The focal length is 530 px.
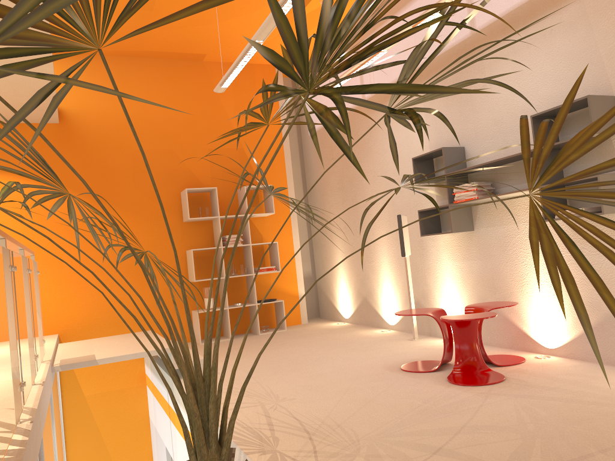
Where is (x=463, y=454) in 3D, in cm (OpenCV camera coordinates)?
(72, 104, 247)

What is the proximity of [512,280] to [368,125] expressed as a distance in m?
2.77

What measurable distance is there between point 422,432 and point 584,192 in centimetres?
175

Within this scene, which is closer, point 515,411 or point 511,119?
point 515,411

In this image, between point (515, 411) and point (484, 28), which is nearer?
point (515, 411)

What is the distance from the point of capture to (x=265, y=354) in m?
5.60

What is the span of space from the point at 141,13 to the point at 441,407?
16.9 ft

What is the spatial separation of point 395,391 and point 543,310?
1501 mm

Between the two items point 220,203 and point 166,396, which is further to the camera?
point 220,203

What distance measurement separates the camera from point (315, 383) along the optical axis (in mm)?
4106

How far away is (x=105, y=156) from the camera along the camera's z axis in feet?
22.5

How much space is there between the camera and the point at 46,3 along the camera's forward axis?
101cm

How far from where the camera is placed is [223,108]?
754cm

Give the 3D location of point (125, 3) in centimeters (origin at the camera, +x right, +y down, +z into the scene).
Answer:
(-194, -241, 566)

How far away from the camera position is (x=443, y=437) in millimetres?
2705

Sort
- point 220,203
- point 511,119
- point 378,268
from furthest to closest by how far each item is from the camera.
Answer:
point 220,203 > point 378,268 > point 511,119

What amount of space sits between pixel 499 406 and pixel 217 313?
476 centimetres

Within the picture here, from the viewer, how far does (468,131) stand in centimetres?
490

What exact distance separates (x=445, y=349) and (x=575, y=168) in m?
1.66

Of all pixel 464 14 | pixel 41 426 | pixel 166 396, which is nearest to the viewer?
pixel 41 426

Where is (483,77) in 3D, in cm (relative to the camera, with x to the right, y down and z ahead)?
(155, -135, 467)

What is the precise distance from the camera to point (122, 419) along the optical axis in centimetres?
667

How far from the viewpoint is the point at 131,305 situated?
22.4 feet
